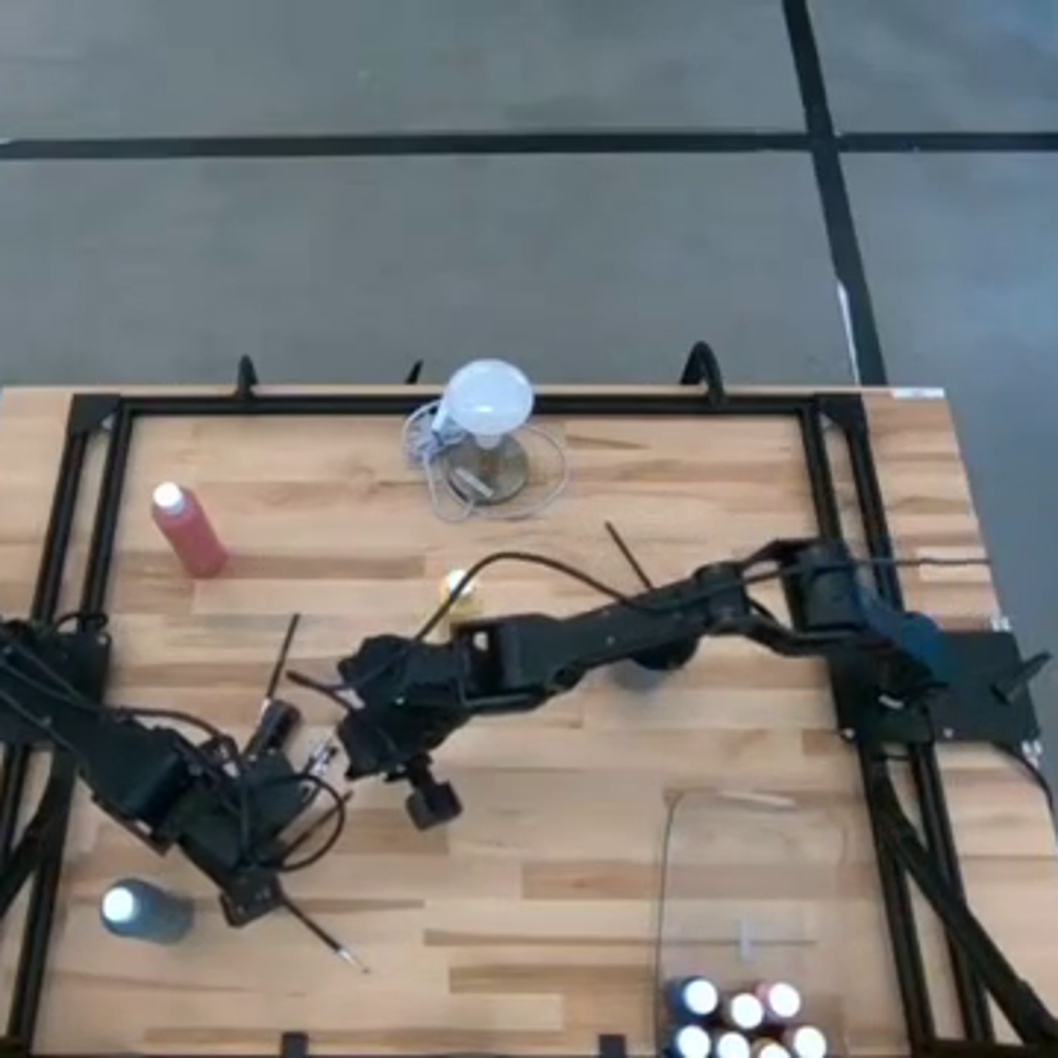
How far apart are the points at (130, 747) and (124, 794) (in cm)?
3.6
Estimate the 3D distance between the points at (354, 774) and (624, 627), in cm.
34.1
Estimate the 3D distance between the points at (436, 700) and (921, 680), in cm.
46.3
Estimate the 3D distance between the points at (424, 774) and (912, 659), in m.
0.466
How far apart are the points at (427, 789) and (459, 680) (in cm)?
12.9
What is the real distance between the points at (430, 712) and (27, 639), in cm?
38.7
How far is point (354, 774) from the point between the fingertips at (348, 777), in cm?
1.9
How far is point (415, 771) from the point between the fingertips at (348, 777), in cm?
9.4
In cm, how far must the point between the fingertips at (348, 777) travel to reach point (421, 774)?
10.1
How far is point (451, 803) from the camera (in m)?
0.868
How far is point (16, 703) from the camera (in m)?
0.680
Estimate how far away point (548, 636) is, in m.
0.778
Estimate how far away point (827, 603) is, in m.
0.701
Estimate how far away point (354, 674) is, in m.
0.901
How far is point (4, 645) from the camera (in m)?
0.671
